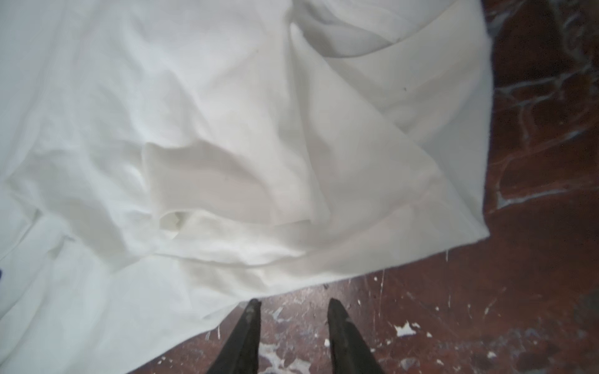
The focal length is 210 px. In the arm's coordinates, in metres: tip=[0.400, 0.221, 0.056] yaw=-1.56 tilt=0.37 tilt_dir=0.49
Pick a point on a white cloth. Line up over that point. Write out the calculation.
White cloth: pixel (221, 166)
Spot straight below the gripper: (297, 276)
Offset right in the picture: about -0.043 m
Offset up in the picture: about 0.057 m
Picture right, in the arm's axes = (cos(yaw), sin(yaw)) = (cos(-1.56), sin(-1.56)) = (0.011, -1.000)
Picture up, in the arm's axes = (-sin(yaw), cos(yaw)) = (1.000, 0.011)
Move = offset right * picture right + offset up * picture up = -0.043 * (0.011, -1.000) + 0.057 * (1.000, 0.011) = (0.057, 0.044) m
Target = tip + move = (0.400, 0.221) + (0.057, 0.044) = (0.457, 0.265) m
Length of the move = sqrt(0.057^2 + 0.044^2) = 0.072 m
Lined up to begin with (within 0.02 m)? 0.072 >= 0.02, so no
